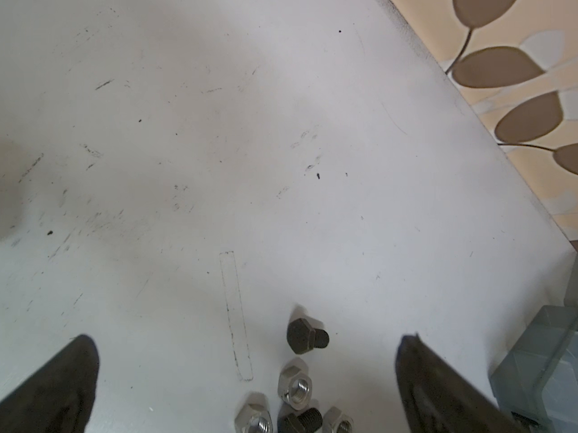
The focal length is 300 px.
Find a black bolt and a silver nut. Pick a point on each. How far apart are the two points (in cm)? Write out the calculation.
Black bolt: pixel (304, 336), depth ~ 23.3 cm
Silver nut: pixel (295, 383), depth ~ 23.4 cm
Gap in the image plane ~ 3.5 cm
Depth gap = 23.4 - 23.3 = 0.1 cm
Total distance = sqrt(gap in the image plane**2 + depth gap**2) = sqrt(3.5**2 + 0.1**2) = 3.5 cm
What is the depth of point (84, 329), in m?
0.18
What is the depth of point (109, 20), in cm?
21.8
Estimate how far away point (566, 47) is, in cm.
37.2
